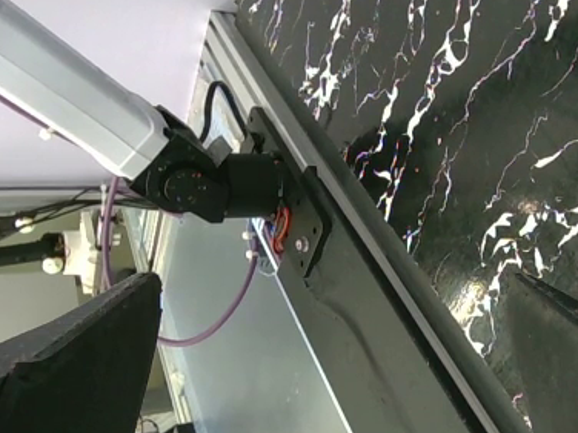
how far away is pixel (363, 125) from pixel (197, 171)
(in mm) 150 millimetres
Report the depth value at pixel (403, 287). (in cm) 44.4 centimetres
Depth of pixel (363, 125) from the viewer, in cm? 47.6 centimetres
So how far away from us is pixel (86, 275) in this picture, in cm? 153.5 centimetres
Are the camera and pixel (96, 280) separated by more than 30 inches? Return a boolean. true
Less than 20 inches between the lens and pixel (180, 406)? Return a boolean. false
